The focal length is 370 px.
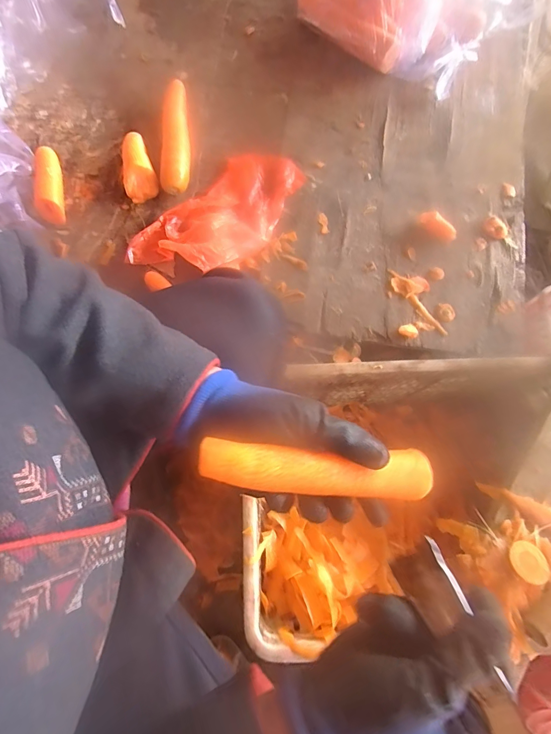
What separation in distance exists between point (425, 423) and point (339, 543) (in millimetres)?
339

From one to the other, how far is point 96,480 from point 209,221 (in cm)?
38.2

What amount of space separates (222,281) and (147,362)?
0.184m

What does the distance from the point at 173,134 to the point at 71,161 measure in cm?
17.0

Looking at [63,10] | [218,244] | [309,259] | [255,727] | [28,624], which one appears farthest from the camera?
[63,10]

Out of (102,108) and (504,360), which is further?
(102,108)

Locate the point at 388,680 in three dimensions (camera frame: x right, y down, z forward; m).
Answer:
(0.068, 0.189, 0.220)

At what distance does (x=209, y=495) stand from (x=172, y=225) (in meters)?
0.485

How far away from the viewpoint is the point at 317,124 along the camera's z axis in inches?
23.73

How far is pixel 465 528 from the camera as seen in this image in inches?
17.49

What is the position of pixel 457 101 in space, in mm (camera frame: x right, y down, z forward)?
(295, -432, 604)

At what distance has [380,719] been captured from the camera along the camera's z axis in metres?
0.211

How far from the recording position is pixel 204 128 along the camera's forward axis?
60.7 cm

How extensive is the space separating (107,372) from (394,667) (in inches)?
10.61

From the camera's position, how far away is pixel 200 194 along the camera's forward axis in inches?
22.43

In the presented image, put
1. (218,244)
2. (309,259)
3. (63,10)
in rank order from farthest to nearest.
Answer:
(63,10) → (309,259) → (218,244)

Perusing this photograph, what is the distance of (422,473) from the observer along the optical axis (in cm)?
28.2

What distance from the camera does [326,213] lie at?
1.836 feet

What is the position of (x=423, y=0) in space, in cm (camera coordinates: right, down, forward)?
(21.9, -54.4, 55.5)

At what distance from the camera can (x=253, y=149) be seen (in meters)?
0.589

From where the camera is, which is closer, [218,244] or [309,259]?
[218,244]

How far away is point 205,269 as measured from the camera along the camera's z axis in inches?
18.20
